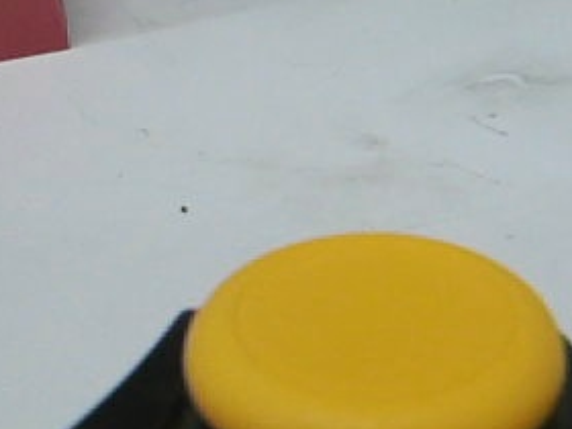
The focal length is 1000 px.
What's the distance to the spot at (395, 358) from the camera position?
A. 9.5 centimetres B. 15.2 centimetres
Answer:
A
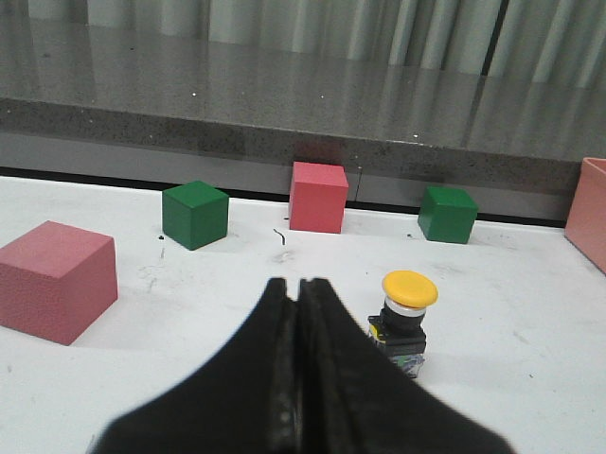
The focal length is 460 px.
What's the distance to the spot at (218, 36) from the camera position?
A. 218.8 centimetres B. 109.7 centimetres
Answer:
B
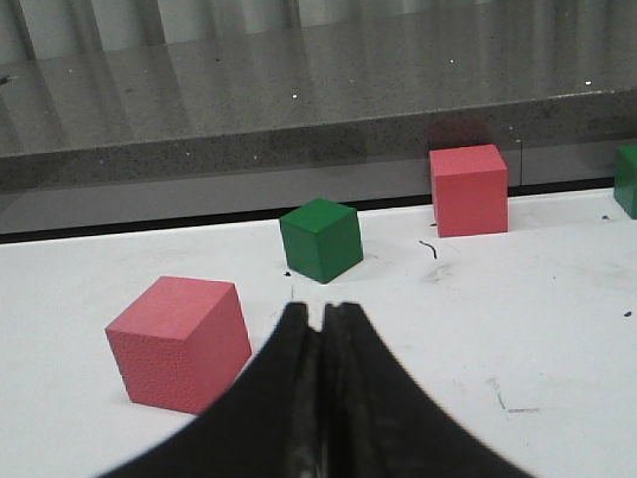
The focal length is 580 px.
What's the distance to the spot at (382, 99) from the camera position?
A. 99.8 centimetres B. 35.6 centimetres C. 59.6 centimetres D. 167.1 centimetres
Answer:
C
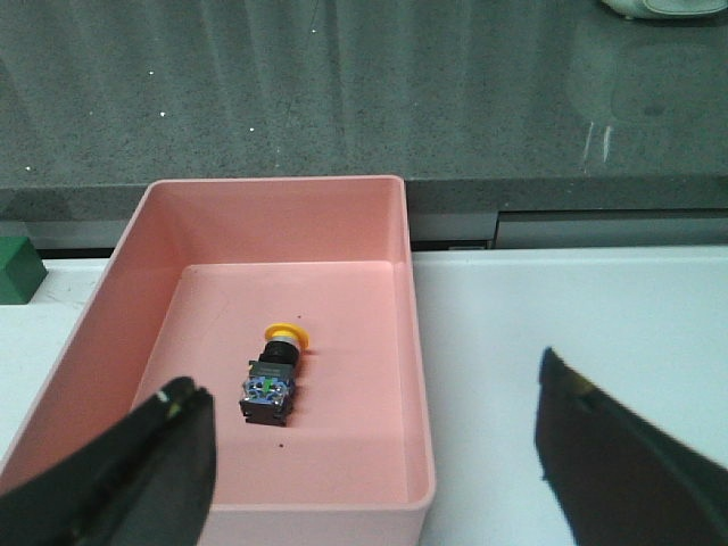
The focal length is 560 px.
What's the distance to the spot at (90, 242) from the camera position?
A. 60.1 centimetres B. 114.6 centimetres C. 218.5 centimetres D. 31.5 centimetres
Answer:
A
